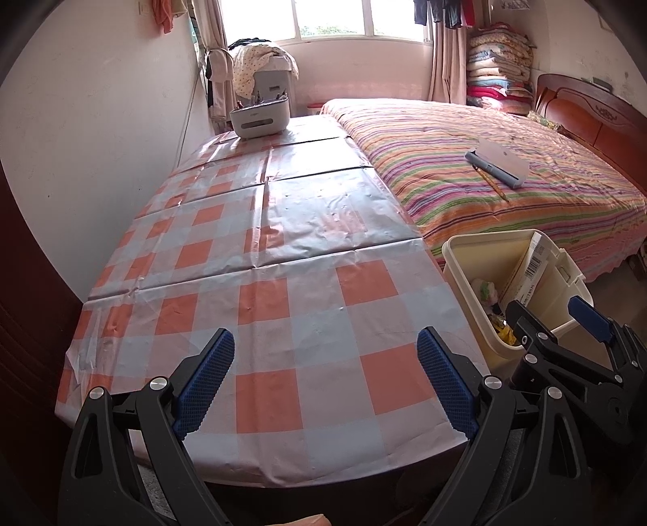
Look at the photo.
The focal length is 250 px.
What depth does the camera see the checked table at (259, 251) at? Tell me briefly. If it isn't there, say 'None'.

About 323 millimetres.

